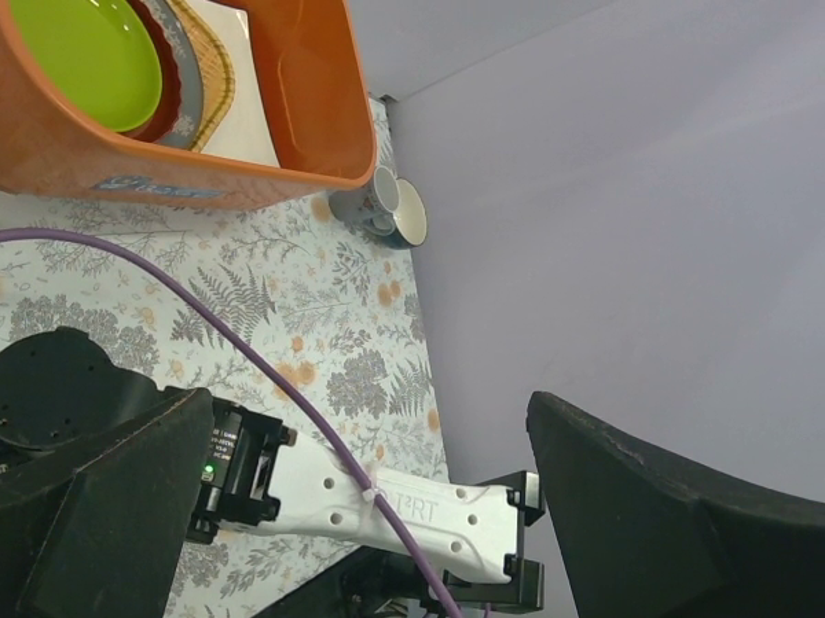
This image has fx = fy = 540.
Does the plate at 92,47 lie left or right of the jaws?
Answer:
Left for the plate at 92,47.
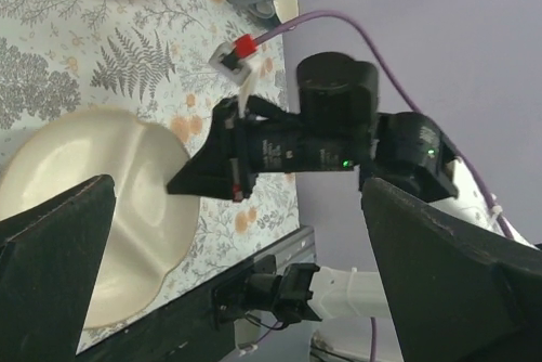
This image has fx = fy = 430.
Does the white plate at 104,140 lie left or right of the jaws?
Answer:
Left for the white plate at 104,140.
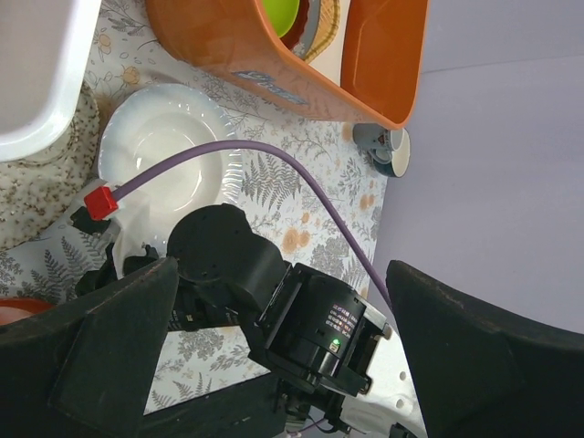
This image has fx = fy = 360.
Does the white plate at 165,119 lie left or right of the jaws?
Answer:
Left for the white plate at 165,119.
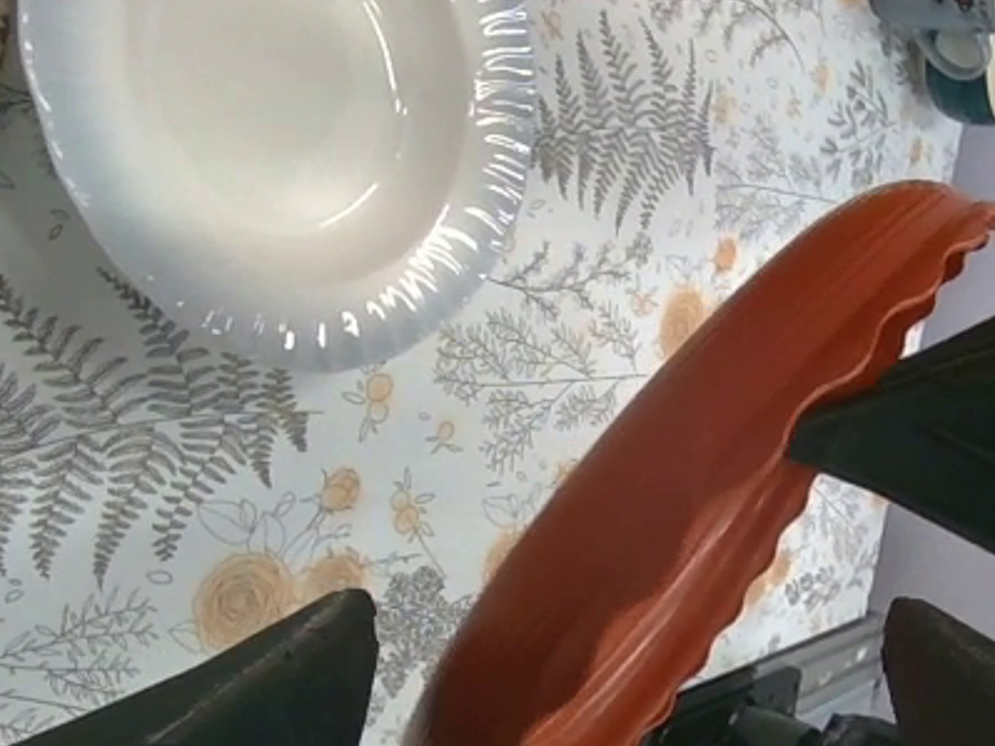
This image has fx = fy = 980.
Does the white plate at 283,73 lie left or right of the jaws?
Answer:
Left for the white plate at 283,73.
